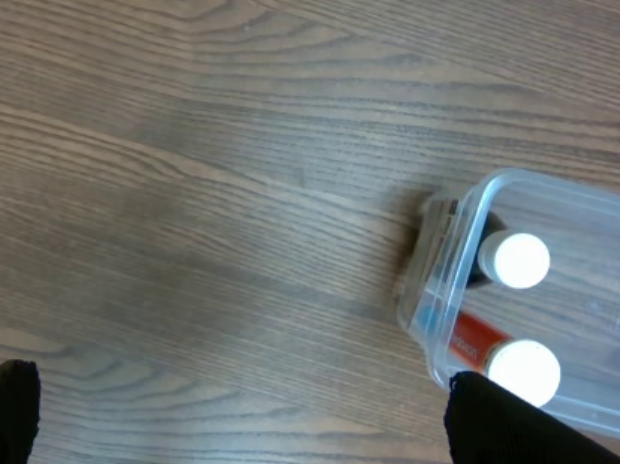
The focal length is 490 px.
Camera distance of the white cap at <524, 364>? Roughly 23.3 centimetres from the viewpoint.
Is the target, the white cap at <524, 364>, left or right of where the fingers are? Right.
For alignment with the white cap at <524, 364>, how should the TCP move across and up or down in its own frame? It's 13.7 centimetres right and 9.4 centimetres down in the gripper's frame.
